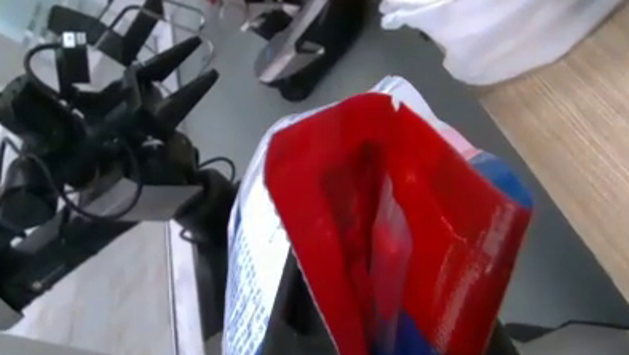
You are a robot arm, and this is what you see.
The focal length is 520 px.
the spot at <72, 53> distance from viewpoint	513 mm
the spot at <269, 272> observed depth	120 mm
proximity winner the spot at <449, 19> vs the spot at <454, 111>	The spot at <449, 19>
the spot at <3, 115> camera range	474 mm
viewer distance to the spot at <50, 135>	504 mm
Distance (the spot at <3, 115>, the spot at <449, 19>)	417 mm
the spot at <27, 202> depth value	529 mm
